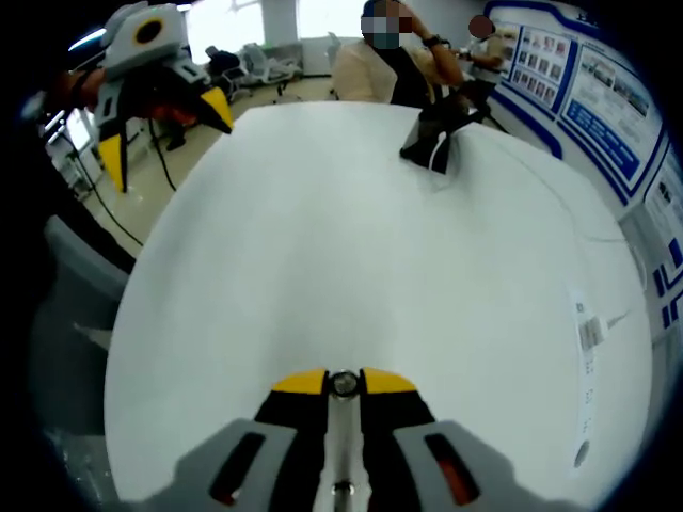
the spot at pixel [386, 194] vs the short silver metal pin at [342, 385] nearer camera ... The short silver metal pin at [342, 385].
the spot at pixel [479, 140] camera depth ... 35.6 centimeters.
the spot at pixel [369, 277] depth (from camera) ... 19.3 centimeters.
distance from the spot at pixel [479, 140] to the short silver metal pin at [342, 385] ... 49.9 centimeters.
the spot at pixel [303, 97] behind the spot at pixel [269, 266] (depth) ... 214.6 centimeters.
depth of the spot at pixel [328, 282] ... 19.1 centimeters.
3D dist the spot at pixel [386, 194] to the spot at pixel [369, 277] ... 11.1 centimeters.
